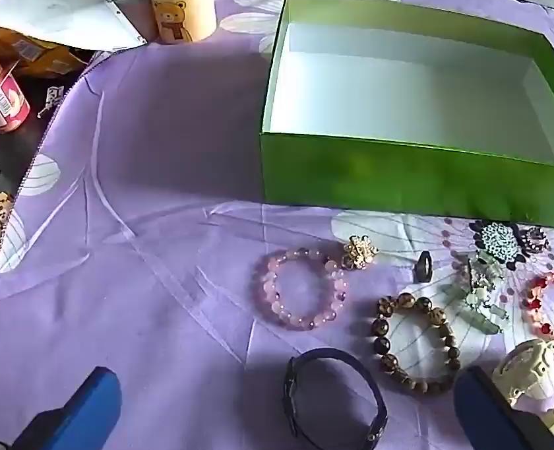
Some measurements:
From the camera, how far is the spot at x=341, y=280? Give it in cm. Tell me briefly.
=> Looks like 26.5 cm.
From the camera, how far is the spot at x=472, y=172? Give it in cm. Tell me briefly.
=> Looks like 24.4 cm.
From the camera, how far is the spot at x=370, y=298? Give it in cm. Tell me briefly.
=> Looks like 26.0 cm.
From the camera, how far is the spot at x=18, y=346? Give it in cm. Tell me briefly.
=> Looks like 24.4 cm.
